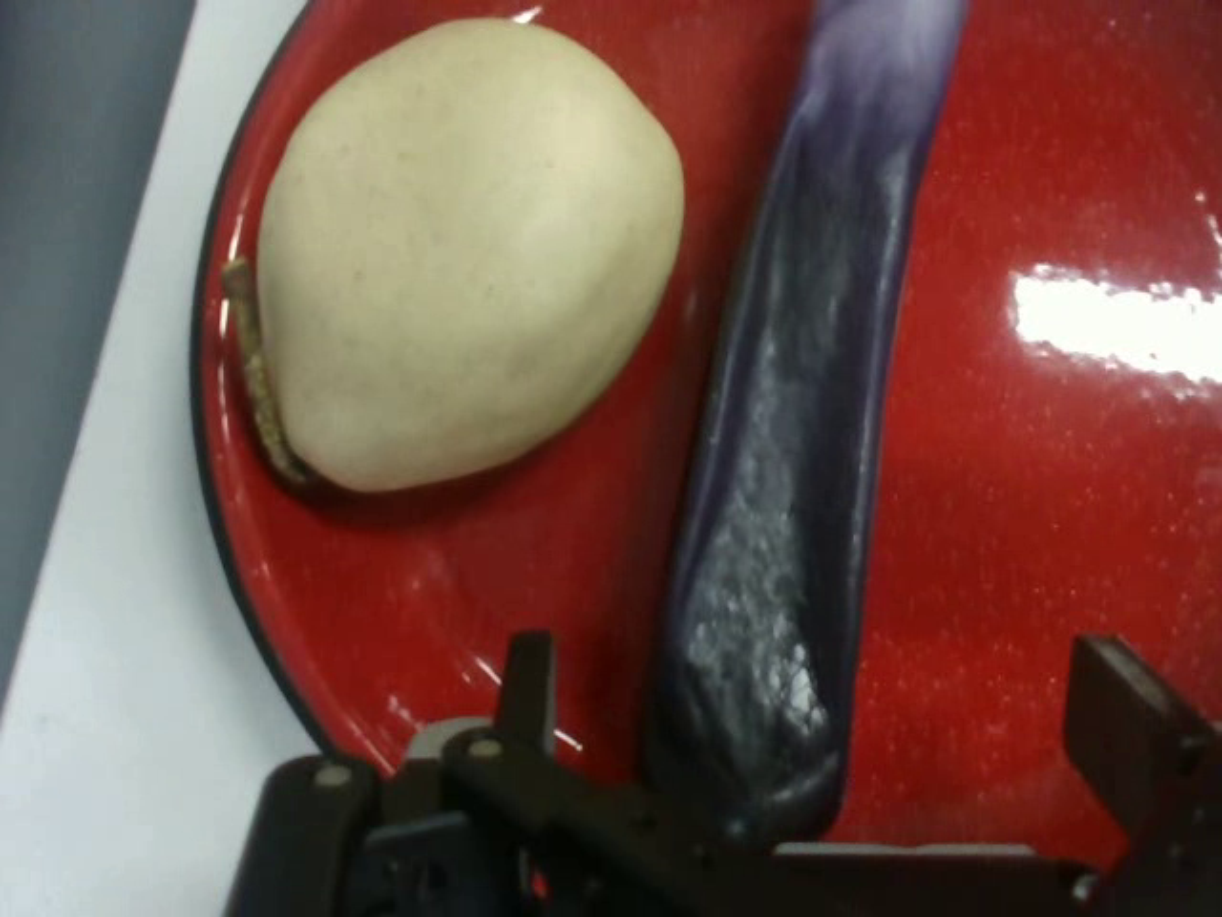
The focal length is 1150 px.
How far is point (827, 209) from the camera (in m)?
0.213
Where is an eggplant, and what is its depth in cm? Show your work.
Pixel: (749, 717)
Endpoints: (706, 399), (880, 426)
Span in pixels = sqrt((880 - 706)**2 + (426 - 399)**2) = 176 px
Physical span ~ 3.1 cm
Distance = focal length * physical span / span in pixels = 1150 * 3.1 / 176 = 20.3 cm
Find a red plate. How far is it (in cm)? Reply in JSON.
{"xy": [1051, 501], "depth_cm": 23.3}
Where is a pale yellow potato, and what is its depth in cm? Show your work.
Pixel: (472, 214)
Endpoints: (260, 292), (681, 199)
Span in pixels = sqrt((681 - 260)**2 + (292 - 199)**2) = 431 px
Physical span ~ 7.7 cm
Distance = focal length * physical span / span in pixels = 1150 * 7.7 / 431 = 20.5 cm
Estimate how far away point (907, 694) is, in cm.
22.9
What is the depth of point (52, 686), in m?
0.246
